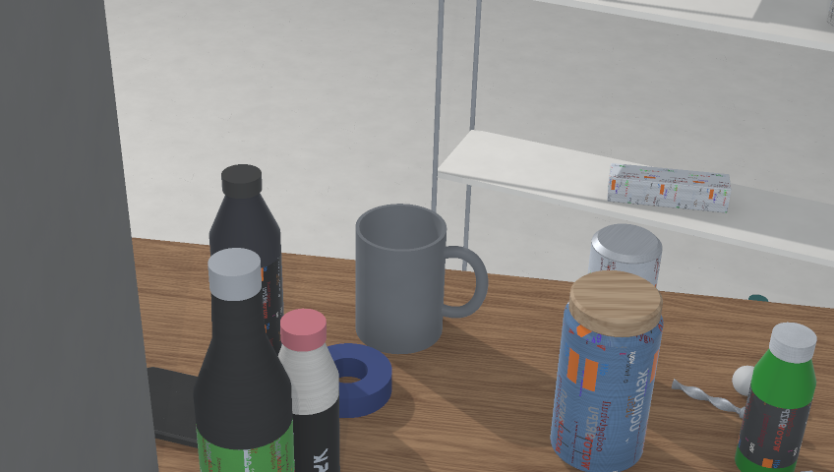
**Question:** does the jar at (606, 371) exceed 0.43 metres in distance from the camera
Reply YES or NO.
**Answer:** YES

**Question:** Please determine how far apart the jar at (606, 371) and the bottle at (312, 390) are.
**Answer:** 0.202 metres

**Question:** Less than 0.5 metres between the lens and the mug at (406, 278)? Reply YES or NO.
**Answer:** NO

